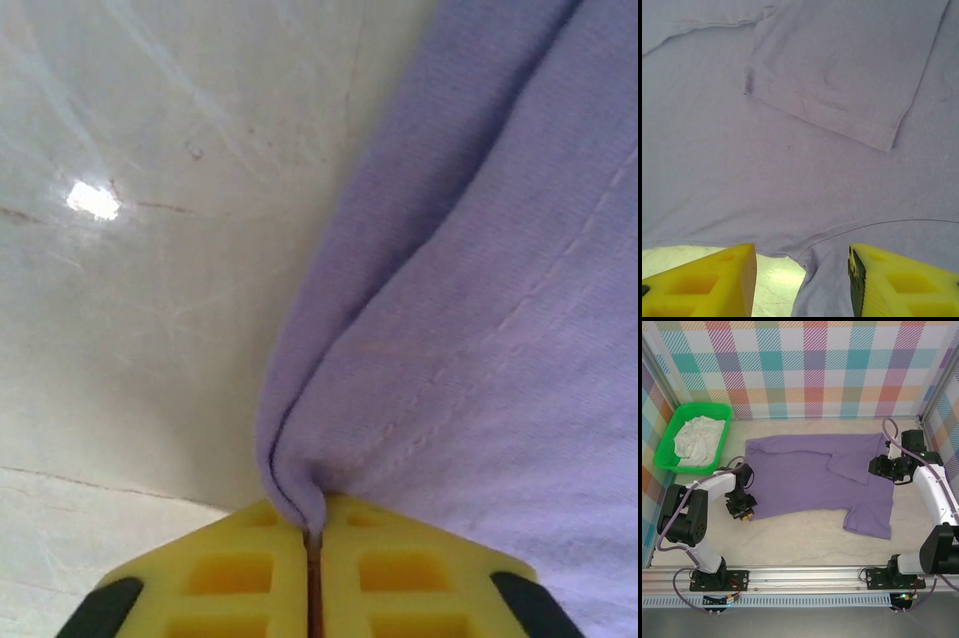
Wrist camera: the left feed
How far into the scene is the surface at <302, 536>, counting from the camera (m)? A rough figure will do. Looks like 0.07 m.
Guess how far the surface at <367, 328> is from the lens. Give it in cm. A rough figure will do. About 7 cm.
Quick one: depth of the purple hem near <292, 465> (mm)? Its depth is about 81 mm.
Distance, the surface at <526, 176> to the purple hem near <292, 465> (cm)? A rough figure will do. About 5 cm.
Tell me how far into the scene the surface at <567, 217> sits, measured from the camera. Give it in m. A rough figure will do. The depth is 0.06 m.
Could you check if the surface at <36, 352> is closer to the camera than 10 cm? Yes.
